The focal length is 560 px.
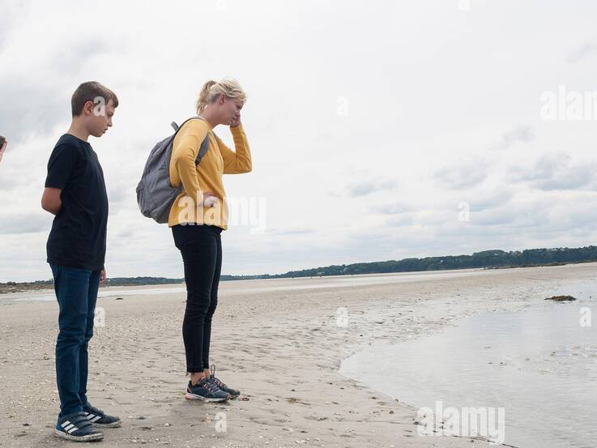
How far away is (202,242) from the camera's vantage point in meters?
5.10

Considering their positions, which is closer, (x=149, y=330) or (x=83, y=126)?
(x=83, y=126)

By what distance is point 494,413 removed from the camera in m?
5.69

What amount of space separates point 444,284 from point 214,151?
33214 millimetres

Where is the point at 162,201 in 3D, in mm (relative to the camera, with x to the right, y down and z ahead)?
(-1290, -215, 5137)

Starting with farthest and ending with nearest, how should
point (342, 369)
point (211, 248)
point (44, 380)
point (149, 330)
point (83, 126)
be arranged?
1. point (149, 330)
2. point (342, 369)
3. point (44, 380)
4. point (211, 248)
5. point (83, 126)

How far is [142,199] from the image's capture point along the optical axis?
523 cm

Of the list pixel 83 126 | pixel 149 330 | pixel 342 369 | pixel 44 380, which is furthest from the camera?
pixel 149 330

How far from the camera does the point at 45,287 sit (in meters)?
52.8

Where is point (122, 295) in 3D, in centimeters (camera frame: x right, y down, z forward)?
(-1159, 468, 3523)

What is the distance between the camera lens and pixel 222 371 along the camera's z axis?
725cm

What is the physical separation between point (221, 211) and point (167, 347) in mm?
4834

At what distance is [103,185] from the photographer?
175 inches

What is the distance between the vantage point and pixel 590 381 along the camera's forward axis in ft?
23.2

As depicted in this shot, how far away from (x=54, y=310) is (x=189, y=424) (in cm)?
1539

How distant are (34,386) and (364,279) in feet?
190

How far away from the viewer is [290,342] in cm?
1057

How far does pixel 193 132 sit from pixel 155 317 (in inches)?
445

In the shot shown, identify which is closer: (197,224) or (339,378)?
(197,224)

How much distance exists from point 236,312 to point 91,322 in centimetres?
1283

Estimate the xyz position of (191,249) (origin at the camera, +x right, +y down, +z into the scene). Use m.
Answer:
(-1.00, 0.24, 5.08)

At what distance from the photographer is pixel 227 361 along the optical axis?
316 inches

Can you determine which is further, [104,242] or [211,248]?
[211,248]
